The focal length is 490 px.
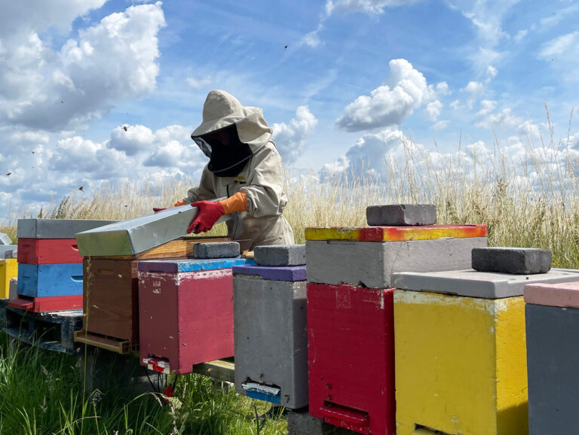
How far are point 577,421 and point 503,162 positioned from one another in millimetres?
4238

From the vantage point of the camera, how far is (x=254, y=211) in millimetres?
2928

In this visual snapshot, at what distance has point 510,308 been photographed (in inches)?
46.3

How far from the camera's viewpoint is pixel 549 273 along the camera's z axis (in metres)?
1.39

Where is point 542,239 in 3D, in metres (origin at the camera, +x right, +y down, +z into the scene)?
(2.10, 0.18, 4.06)

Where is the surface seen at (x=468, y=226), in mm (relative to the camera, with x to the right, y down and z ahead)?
(608, 29, 1659)

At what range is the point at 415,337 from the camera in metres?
1.29

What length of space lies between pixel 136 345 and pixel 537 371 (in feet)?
6.07

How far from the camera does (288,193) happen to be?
7.49 metres

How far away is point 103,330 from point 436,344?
1831mm

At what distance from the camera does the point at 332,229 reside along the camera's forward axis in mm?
1507

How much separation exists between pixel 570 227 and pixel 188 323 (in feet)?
10.6

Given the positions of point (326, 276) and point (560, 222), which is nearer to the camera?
point (326, 276)

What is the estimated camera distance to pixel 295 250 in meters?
1.75

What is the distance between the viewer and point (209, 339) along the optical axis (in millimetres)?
2203

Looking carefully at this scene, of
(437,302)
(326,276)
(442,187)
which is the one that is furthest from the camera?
(442,187)

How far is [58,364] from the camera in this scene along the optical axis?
11.2 ft

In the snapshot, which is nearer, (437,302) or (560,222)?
(437,302)

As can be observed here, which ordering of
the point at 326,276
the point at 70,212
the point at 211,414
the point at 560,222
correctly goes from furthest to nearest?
1. the point at 70,212
2. the point at 560,222
3. the point at 211,414
4. the point at 326,276

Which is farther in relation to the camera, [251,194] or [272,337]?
[251,194]

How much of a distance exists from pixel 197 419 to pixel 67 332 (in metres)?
0.89

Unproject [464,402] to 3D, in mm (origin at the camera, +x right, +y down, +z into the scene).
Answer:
(433, 457, 1207)

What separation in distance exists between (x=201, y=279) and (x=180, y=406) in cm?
106
